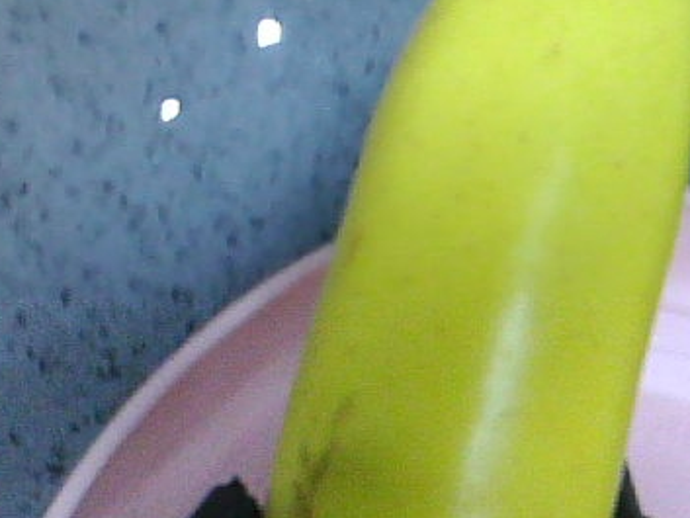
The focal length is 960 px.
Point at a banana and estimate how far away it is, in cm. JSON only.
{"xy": [464, 401], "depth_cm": 9.4}
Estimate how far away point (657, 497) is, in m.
0.18
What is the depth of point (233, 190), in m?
0.18
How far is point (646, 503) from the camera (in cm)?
17.9
